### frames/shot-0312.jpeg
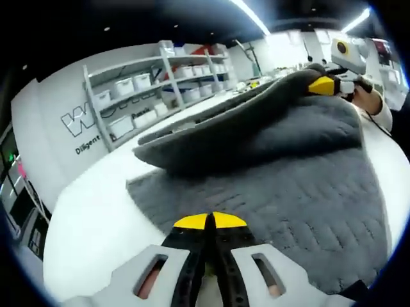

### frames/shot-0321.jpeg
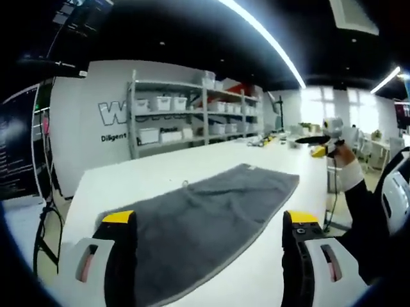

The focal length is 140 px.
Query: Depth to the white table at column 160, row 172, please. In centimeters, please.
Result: 68 cm.
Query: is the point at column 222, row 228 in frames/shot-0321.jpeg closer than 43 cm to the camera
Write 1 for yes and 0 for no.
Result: 1
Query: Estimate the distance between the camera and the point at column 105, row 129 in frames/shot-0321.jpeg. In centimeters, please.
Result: 199 cm.
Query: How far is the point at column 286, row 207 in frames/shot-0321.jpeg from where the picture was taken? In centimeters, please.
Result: 32 cm.
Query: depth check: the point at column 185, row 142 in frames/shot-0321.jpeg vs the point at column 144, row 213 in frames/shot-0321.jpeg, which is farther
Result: The point at column 185, row 142 in frames/shot-0321.jpeg.
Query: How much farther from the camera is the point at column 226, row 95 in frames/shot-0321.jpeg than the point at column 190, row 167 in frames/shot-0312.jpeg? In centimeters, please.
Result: 322 cm.
